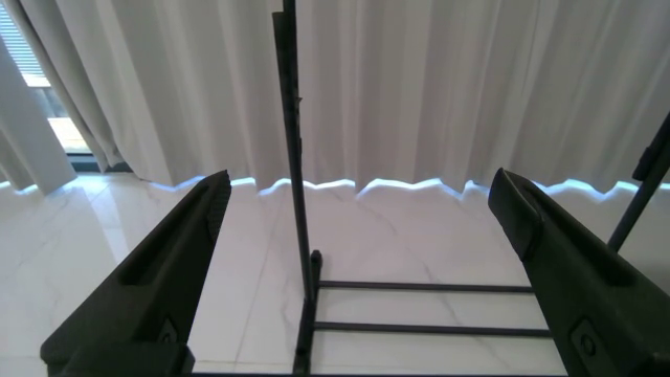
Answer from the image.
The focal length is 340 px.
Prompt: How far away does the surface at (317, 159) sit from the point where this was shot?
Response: Approx. 142.8 cm.

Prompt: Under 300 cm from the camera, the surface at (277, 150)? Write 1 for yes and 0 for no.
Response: 1

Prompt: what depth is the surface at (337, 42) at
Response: Approx. 117.9 cm.

